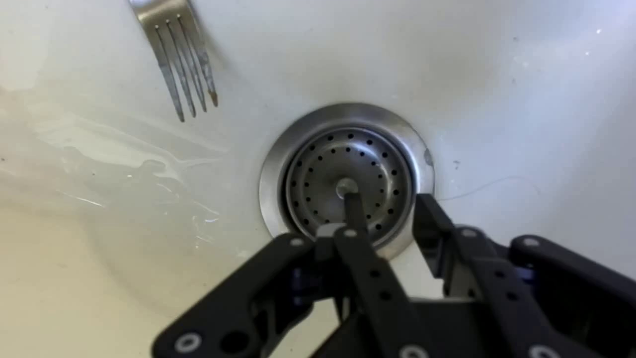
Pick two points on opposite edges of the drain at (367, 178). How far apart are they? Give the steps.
Real size ~ 10.9 cm
Edge pixels: (264, 160), (433, 191)
Size in pixels = sqrt((433 - 264)**2 + (191 - 160)**2) = 172 px
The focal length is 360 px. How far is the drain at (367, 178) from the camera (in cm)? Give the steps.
Depth = focal length * real size / size in pixels = 360 * 10.9 / 172 = 22.8 cm
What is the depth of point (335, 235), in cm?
12.6
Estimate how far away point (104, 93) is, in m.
0.197
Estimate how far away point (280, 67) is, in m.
0.202
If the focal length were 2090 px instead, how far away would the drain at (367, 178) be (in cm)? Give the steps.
Depth = focal length * real size / size in pixels = 2090 * 10.9 / 172 = 132.4 cm
